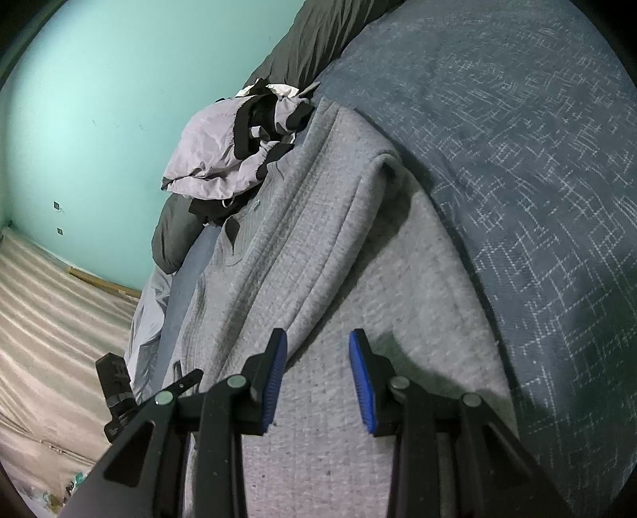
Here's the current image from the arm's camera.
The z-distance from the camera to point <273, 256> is 10 inches.
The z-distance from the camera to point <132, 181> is 41 inches.
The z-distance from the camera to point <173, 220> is 38 inches.
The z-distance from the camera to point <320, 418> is 5 inches.
